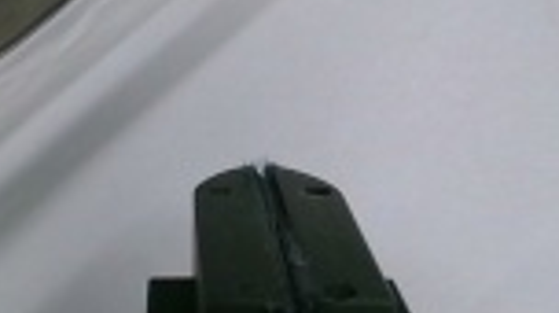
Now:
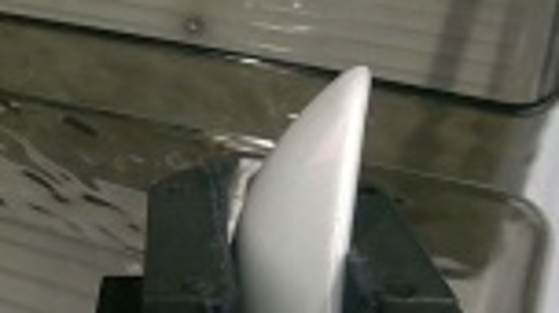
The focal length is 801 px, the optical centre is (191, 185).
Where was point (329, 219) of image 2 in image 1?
moved
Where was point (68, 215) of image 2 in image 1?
out of view
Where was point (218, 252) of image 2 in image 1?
on the gripper
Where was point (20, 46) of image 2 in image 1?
out of view
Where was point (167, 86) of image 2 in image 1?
out of view
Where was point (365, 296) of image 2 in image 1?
on the gripper
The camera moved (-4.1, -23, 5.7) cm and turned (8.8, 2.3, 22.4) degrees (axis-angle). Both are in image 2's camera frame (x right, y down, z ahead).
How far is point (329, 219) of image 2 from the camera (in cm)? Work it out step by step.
In image 1: it moved, so can't triangulate
Depth ≈ 8.6 cm
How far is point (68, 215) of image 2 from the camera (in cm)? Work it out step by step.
In image 1: out of view, so can't triangulate
Depth ≈ 25.9 cm
